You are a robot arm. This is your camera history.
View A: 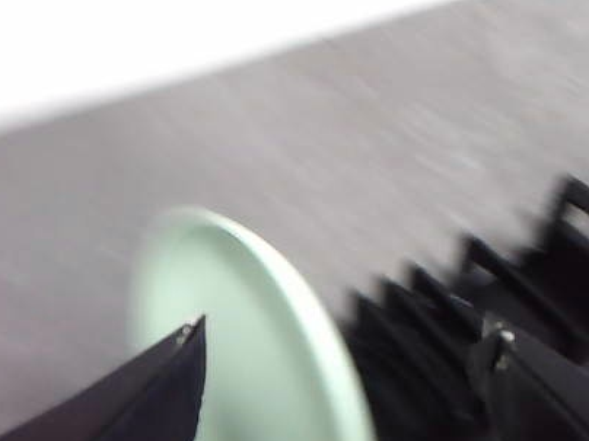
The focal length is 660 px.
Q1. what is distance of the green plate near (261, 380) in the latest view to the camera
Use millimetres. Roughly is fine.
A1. 356

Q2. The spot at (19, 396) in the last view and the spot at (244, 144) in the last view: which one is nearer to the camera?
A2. spot at (19, 396) in the last view

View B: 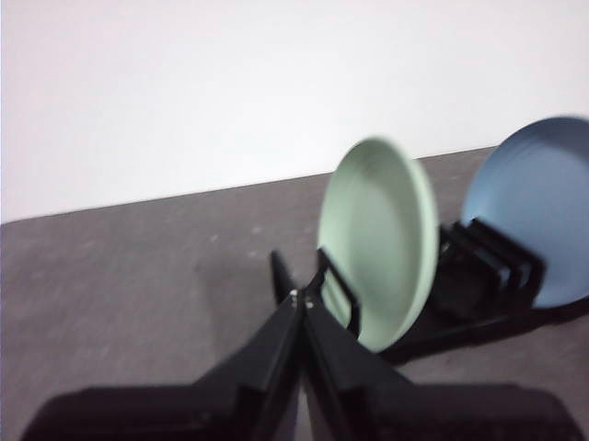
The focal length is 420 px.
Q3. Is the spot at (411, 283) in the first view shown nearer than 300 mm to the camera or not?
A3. No

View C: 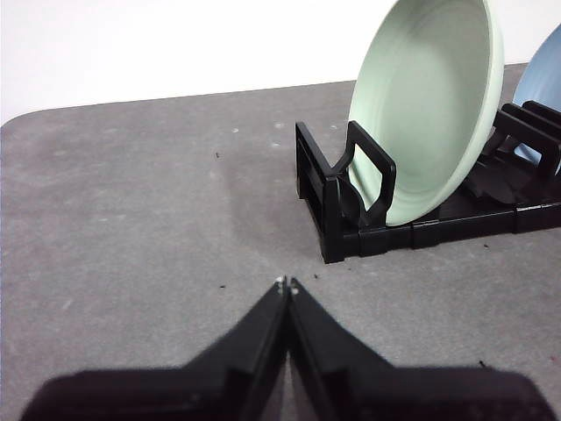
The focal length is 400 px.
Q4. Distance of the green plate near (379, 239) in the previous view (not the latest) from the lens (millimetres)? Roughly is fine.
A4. 407

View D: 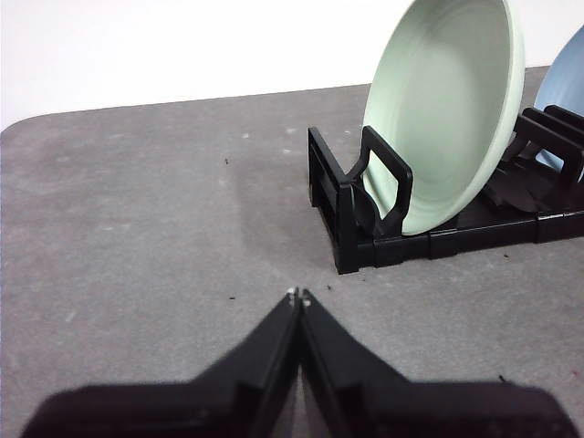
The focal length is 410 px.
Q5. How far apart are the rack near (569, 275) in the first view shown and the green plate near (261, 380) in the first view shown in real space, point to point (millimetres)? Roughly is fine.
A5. 292

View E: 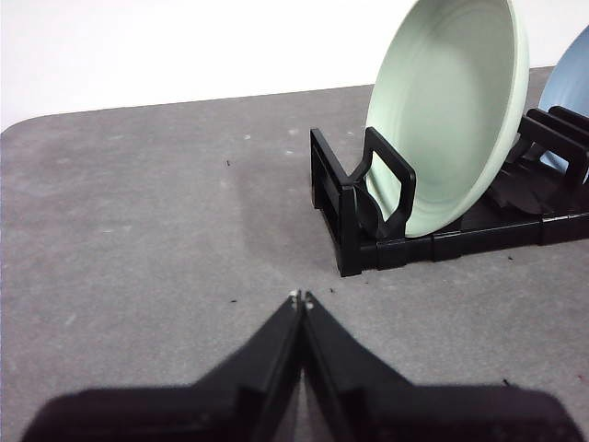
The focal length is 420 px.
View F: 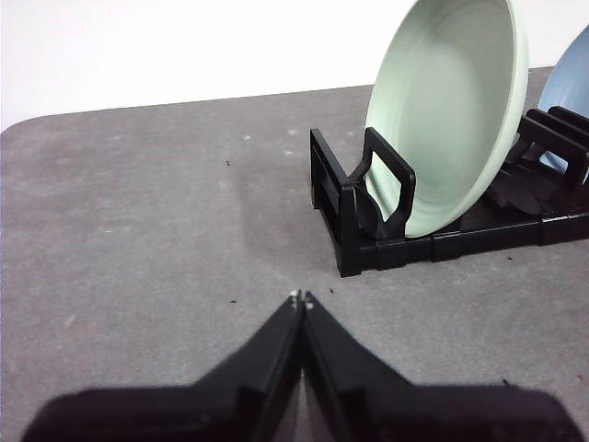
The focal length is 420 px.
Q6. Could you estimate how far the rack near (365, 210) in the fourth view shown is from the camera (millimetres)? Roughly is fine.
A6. 352

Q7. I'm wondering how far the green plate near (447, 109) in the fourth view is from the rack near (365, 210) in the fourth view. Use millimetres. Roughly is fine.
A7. 103

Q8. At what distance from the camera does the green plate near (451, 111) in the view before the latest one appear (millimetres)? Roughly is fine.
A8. 331

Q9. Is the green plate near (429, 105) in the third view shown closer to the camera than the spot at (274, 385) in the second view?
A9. No

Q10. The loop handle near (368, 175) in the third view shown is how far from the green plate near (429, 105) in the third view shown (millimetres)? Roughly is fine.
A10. 90

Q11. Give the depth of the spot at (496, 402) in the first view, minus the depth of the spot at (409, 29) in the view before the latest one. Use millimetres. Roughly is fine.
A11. -249

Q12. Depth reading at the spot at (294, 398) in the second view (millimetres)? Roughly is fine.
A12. 111

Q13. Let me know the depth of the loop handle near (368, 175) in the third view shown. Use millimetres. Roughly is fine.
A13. 393

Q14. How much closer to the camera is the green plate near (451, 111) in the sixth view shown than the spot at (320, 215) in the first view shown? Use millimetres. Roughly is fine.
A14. 267

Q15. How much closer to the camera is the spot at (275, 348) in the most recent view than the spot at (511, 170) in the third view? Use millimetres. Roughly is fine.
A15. 296

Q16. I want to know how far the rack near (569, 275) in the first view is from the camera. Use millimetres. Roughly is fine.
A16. 521

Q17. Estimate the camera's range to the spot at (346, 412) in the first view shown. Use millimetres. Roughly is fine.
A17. 266

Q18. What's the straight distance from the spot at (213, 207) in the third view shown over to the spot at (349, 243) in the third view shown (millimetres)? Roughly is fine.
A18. 152

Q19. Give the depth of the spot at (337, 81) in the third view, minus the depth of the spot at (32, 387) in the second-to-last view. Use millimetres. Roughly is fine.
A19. 518

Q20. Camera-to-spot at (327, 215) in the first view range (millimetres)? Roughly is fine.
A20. 598

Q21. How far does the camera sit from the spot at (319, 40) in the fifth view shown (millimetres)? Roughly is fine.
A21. 719

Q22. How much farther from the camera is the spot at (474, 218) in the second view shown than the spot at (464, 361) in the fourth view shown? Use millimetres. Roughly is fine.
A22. 225

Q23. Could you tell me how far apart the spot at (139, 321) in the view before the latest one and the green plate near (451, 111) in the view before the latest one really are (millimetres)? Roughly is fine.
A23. 282

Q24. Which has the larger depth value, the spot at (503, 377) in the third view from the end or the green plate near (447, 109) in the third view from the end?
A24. green plate near (447, 109) in the third view from the end

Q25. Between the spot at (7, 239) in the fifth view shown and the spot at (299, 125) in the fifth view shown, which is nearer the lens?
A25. spot at (7, 239) in the fifth view shown

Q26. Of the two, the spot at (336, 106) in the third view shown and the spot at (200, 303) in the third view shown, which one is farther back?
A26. spot at (336, 106) in the third view shown

